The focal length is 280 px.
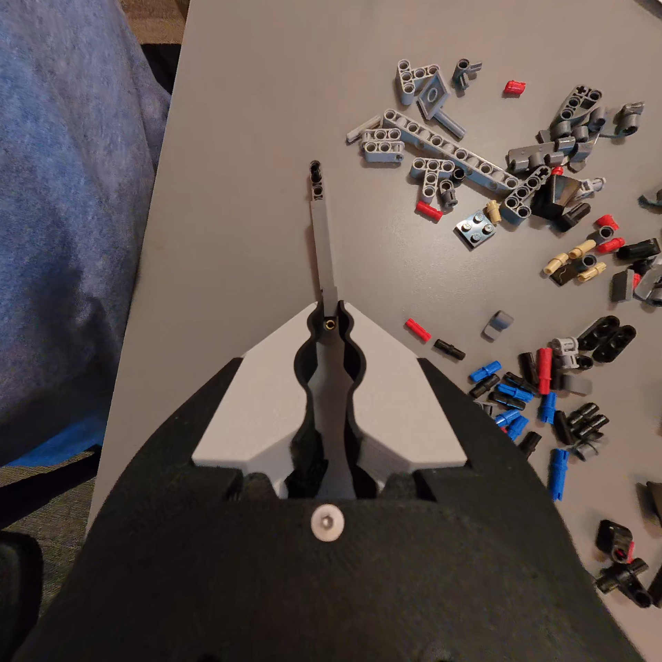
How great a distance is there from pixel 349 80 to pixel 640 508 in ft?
0.938

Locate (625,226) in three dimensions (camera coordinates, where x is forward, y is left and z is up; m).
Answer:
(0.151, -0.160, 0.057)

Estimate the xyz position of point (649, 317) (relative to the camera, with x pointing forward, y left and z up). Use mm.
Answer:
(145, -166, 7)

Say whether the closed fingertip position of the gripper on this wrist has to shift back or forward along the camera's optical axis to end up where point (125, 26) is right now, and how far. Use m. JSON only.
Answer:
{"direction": "forward", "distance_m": 0.024}

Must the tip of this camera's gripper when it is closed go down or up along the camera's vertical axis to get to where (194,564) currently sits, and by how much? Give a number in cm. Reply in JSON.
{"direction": "down", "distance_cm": 5.2}

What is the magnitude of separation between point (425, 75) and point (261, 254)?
0.143 meters

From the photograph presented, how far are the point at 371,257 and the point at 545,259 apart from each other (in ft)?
0.313

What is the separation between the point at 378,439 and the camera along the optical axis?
0.068m

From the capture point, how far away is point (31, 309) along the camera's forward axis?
0.426ft

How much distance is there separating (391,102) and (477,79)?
0.053 m

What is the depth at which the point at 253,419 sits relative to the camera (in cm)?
7.3

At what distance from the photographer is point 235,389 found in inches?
3.21

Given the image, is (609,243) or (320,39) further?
(320,39)

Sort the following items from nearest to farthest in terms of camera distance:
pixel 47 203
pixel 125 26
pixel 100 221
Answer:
pixel 47 203 < pixel 100 221 < pixel 125 26

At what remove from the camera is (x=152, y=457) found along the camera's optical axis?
0.064 metres

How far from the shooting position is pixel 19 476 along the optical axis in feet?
2.886

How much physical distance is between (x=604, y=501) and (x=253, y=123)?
0.951 ft

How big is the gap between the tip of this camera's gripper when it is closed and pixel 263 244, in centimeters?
6.0

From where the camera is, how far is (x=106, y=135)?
0.152 metres

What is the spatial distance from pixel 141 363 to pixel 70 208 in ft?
0.286

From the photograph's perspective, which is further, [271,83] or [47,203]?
[271,83]

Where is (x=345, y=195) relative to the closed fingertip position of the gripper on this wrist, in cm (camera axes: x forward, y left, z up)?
(1.7, -0.8, 6.8)

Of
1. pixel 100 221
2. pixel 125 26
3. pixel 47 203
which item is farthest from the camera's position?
pixel 125 26

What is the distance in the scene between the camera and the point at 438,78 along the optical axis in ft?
0.523

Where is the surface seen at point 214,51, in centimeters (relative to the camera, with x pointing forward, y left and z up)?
(18.9, 7.9, 19.1)

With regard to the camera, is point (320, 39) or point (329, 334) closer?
point (329, 334)

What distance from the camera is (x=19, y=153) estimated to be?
0.115 meters
